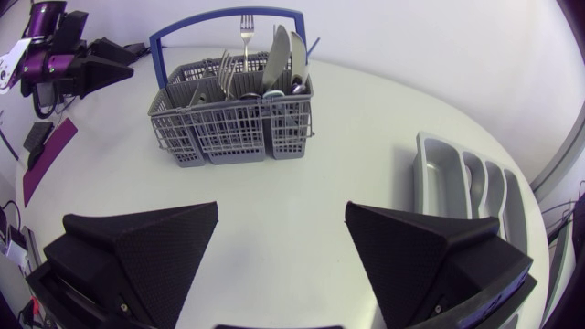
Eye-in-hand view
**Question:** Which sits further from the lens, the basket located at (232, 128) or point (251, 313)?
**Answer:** basket located at (232, 128)

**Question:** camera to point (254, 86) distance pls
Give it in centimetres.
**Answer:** 29.8

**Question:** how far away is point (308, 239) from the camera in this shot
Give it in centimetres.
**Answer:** 24.3

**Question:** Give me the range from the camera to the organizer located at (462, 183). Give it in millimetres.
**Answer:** 227

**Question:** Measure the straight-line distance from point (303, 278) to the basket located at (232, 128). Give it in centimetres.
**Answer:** 20.9

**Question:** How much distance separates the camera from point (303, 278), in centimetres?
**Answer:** 21.1

